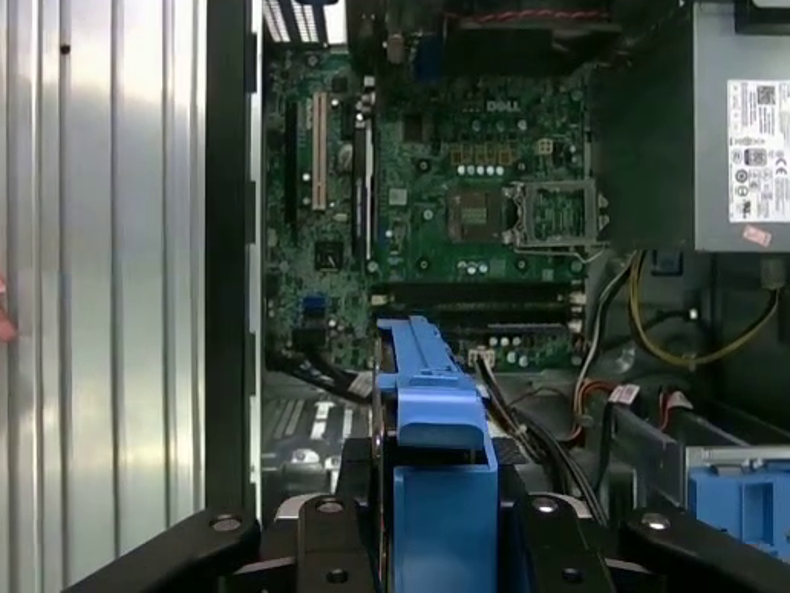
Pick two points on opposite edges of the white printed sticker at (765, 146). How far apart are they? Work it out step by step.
Real size ≈ 7.6 cm
Edges: (764, 81), (767, 220)
Size in the image = √((767 − 764)² + (220 − 81)²) = 139 px
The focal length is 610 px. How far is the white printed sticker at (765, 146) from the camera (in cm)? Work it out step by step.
Depth = focal length × real size ÷ size in the image = 610 × 7.6 ÷ 139 = 33.4 cm
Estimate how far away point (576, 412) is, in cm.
45.1
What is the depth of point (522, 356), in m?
0.46
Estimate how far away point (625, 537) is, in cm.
11.0
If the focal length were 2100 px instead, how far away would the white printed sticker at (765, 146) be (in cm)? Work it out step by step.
Depth = focal length × real size ÷ size in the image = 2100 × 7.6 ÷ 139 = 114.8 cm
